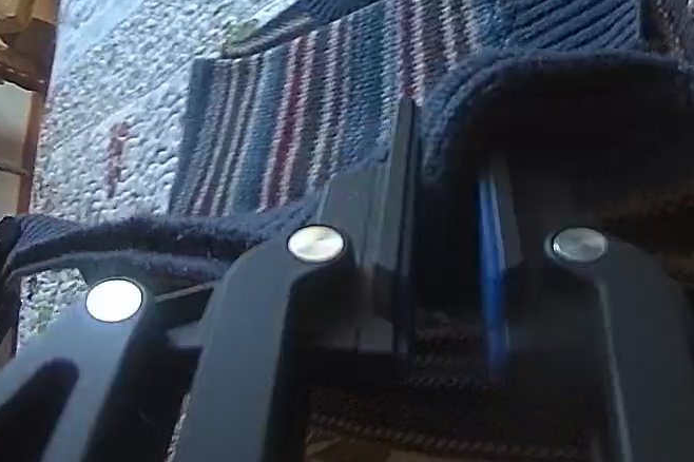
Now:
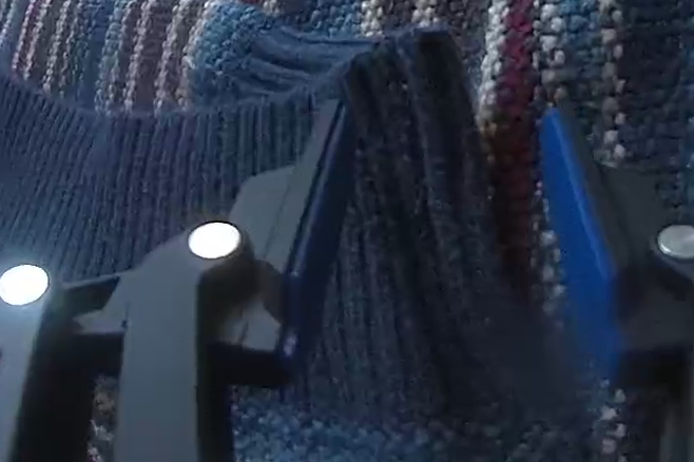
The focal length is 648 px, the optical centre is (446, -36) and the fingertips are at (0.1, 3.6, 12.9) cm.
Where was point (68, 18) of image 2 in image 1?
[340, 34]
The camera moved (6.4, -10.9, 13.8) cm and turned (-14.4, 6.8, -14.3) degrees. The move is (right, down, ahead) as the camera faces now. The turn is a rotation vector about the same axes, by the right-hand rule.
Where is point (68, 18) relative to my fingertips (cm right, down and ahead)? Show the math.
Same point in image 1: (340, 34)
Lens distortion: too large to triangulate
Depth: about 26.8 cm
Right of the camera: about -17.9 cm
Down from the camera: about 2.6 cm
Offset = (right, down, depth) - fingertips = (-17.9, 2.6, 26.8) - (0.1, 3.6, 12.9) = (-18.0, -1.0, 13.9) cm
Between the fingers? no
